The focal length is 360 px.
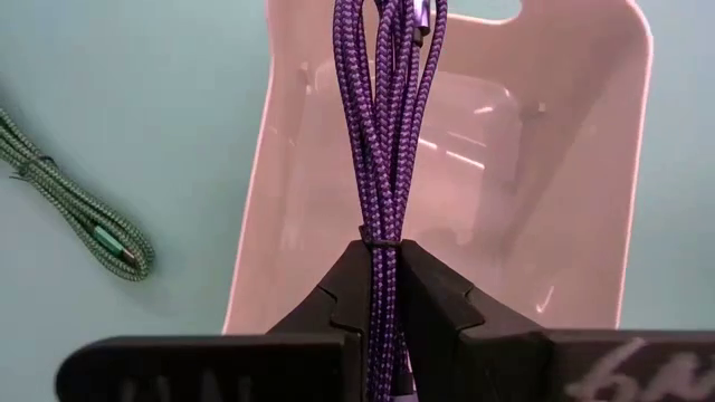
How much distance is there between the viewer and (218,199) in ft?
0.660

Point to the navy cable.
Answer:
(385,133)

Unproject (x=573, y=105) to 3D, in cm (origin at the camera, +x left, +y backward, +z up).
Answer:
(-9.8, -16.1, 4.1)

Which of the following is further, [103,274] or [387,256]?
[103,274]

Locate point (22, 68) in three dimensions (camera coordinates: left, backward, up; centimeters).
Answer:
(18.6, -20.1, 7.3)

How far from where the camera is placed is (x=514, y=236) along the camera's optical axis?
195mm

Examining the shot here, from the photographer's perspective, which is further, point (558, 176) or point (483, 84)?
point (483, 84)

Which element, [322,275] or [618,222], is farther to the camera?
[322,275]

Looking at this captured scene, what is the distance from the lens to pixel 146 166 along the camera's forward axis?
20.2 cm

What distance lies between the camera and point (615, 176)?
130 millimetres

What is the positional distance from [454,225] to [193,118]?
6.10 inches

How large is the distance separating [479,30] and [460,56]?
2.4cm

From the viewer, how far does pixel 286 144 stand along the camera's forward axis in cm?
19.1

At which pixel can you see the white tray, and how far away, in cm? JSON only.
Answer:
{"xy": [581, 168], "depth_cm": 15.1}

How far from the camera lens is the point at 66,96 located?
7.97 inches

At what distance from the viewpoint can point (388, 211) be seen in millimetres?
94

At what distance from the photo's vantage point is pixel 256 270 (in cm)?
17.3

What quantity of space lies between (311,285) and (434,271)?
4.96 inches

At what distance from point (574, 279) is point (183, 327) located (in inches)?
7.70
